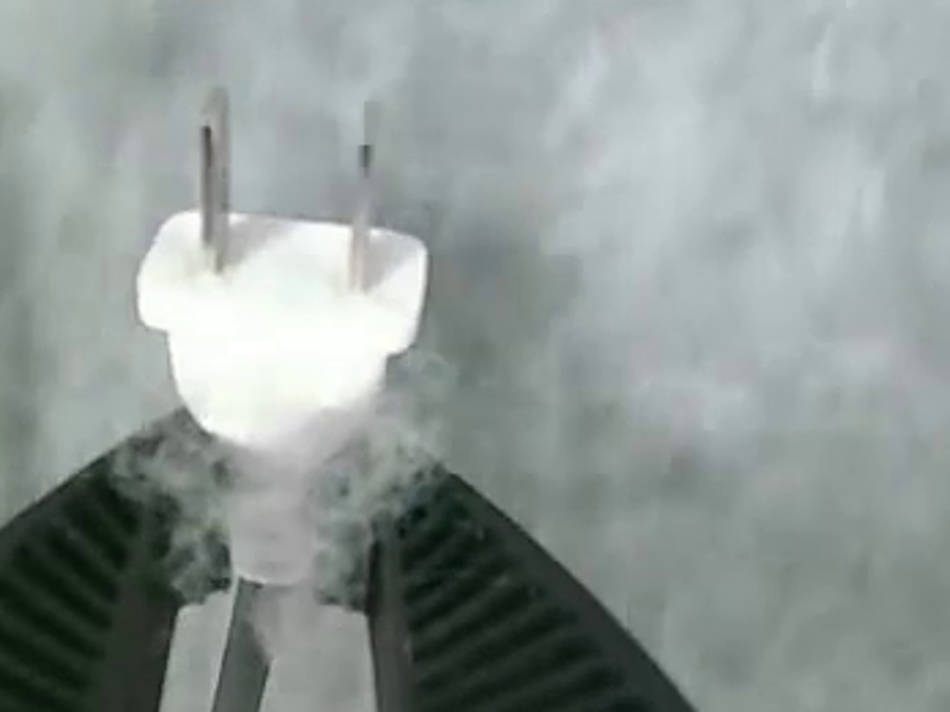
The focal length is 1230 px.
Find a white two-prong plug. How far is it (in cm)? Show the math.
Location: (286, 316)
Edges: (139, 280), (382, 381)
Span in pixels = sqrt((382 - 139)**2 + (381 - 280)**2) = 263 px
True span ~ 2.4 cm
Depth = focal length * true span / span in pixels = 1230 * 2.4 / 263 = 11.2 cm
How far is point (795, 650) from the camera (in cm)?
15.9
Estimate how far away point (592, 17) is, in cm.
12.6
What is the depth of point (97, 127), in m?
0.138
